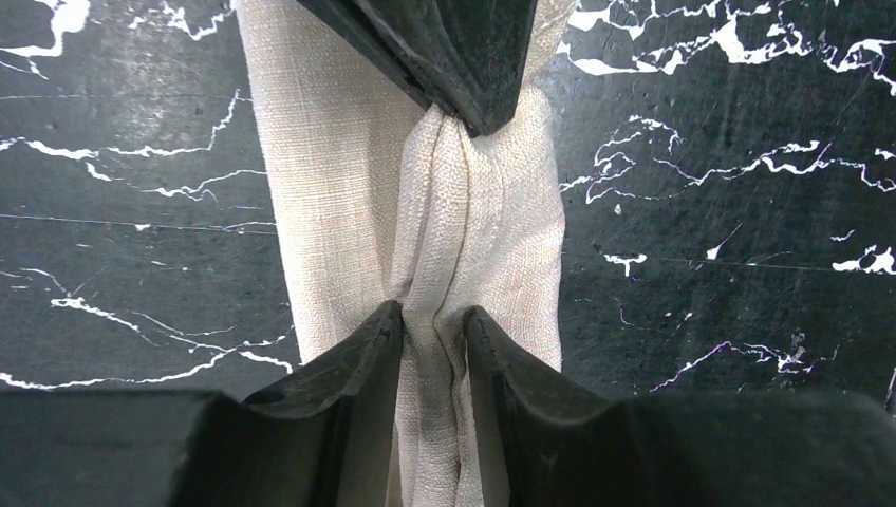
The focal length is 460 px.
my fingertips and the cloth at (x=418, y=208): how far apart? 4.8 cm in a straight line.
